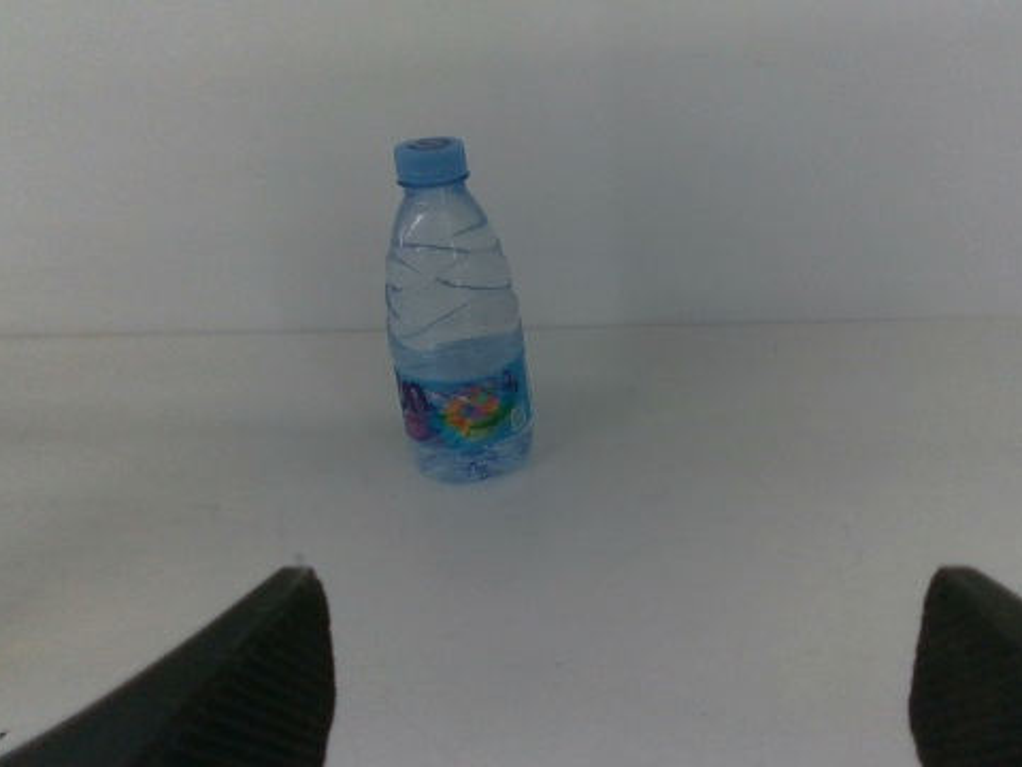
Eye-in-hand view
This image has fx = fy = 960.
How far should the jaws open to grab the bottle at (456, 341)?

63 mm

How long would the bottle at (456, 341) be if I held it up to a ruler?

166 mm

